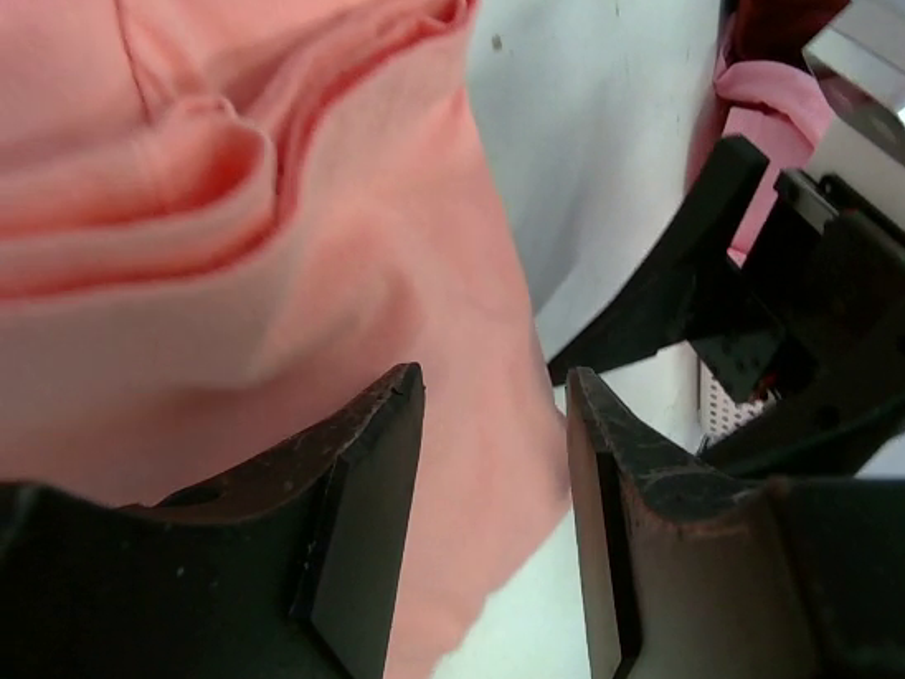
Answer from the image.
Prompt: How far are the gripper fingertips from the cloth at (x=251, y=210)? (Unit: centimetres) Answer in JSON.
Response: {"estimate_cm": 6.4}

